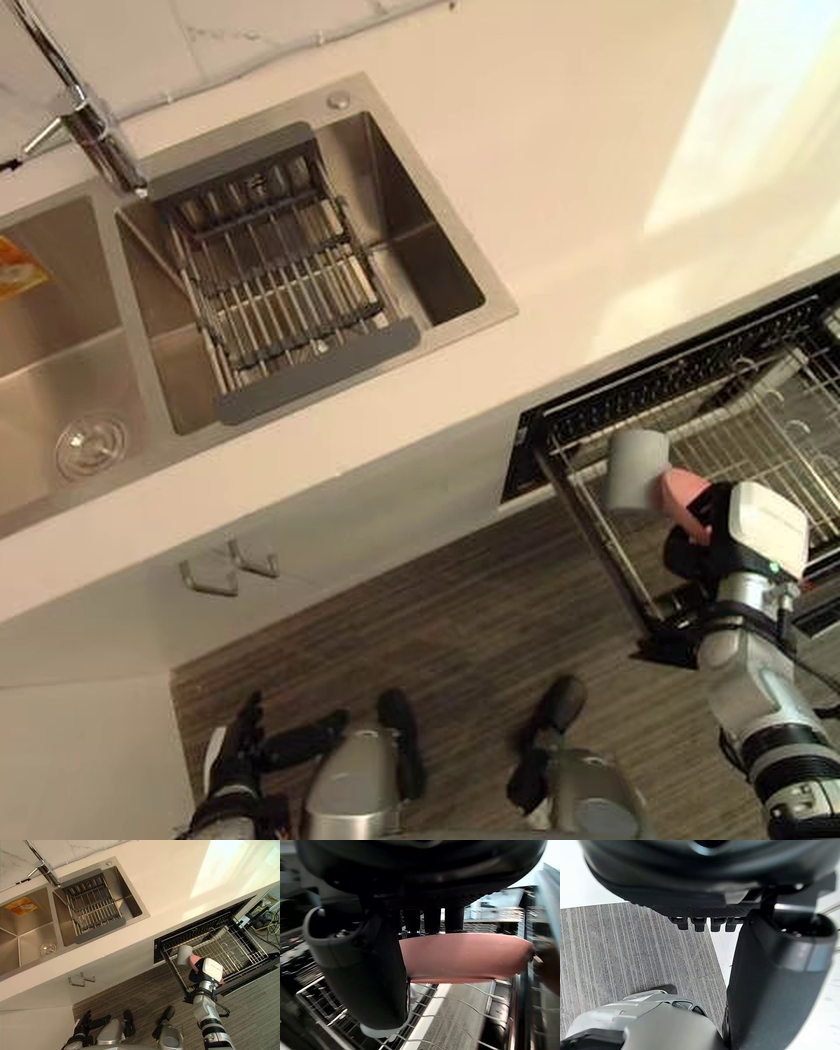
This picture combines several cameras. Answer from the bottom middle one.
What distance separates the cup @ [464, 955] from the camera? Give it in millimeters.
96 mm
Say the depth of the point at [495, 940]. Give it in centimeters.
9.4 cm
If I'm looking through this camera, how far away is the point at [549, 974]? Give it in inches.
4.0 in
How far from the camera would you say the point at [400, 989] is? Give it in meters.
0.072 m
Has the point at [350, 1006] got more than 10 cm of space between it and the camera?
no
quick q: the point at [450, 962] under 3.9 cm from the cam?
no
